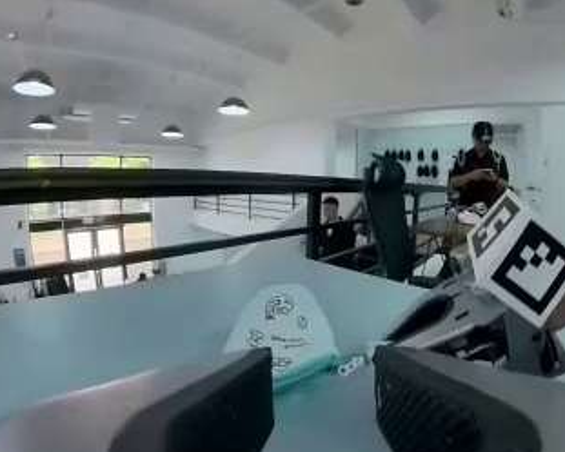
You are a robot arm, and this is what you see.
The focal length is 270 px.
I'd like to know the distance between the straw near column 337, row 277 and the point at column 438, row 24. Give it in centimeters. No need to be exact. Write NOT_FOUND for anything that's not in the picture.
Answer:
NOT_FOUND
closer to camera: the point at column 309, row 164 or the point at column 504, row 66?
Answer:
The nearer one is the point at column 504, row 66.
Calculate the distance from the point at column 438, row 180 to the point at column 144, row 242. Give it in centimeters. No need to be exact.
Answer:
Roughly 789 centimeters in a straight line.
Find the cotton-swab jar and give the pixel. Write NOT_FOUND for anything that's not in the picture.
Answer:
NOT_FOUND
